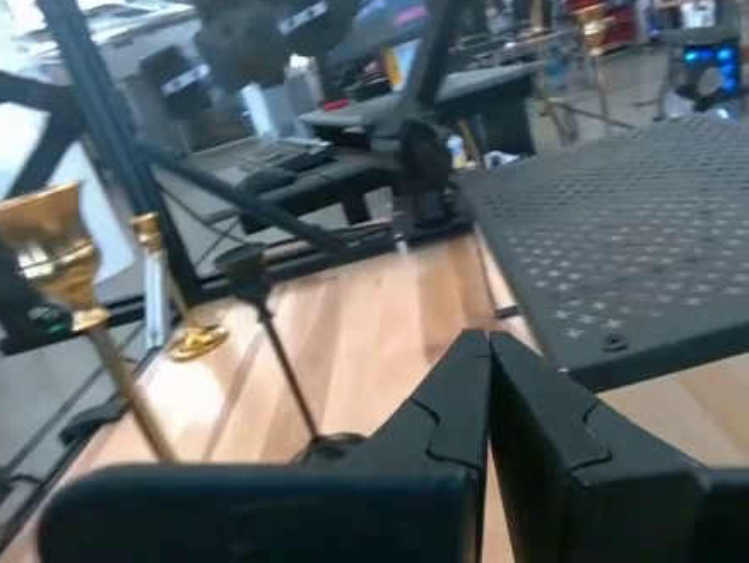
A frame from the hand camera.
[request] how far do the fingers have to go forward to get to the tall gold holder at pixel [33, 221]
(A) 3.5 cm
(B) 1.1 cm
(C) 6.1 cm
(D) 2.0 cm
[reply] C
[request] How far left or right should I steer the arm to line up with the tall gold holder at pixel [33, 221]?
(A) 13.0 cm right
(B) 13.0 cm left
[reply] B
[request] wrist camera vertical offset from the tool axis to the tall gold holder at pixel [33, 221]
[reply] 0.9 cm up
